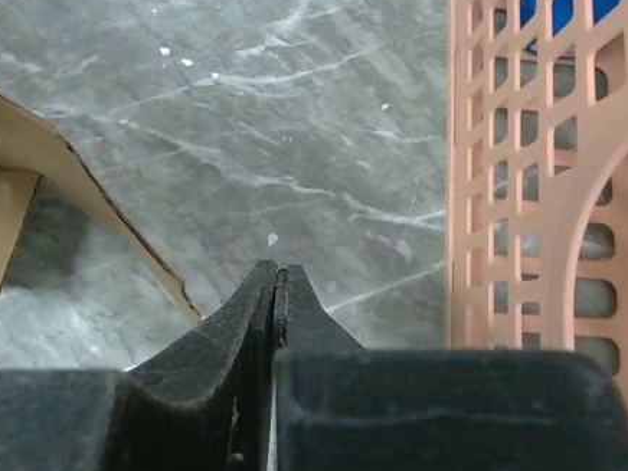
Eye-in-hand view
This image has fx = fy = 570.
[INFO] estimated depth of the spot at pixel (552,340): 0.150 metres
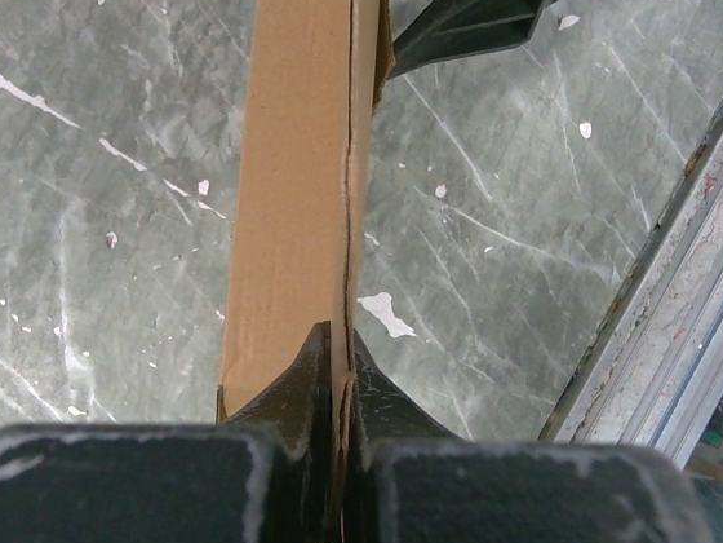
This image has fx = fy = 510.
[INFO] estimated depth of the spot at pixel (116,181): 0.281 metres
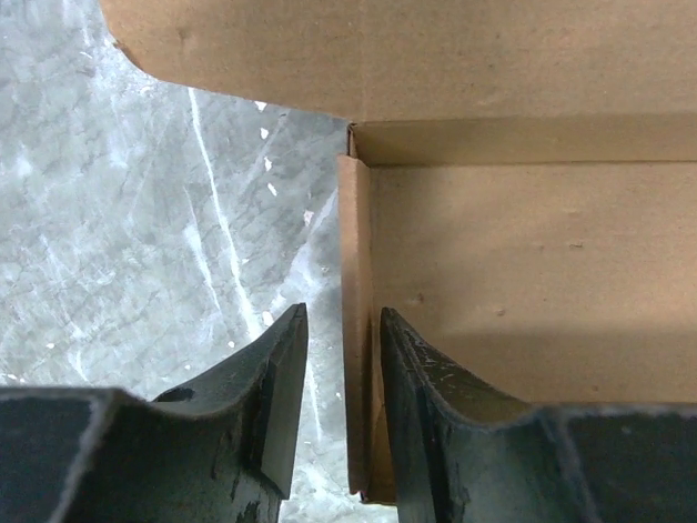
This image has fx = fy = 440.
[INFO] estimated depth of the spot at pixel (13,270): 0.172 metres
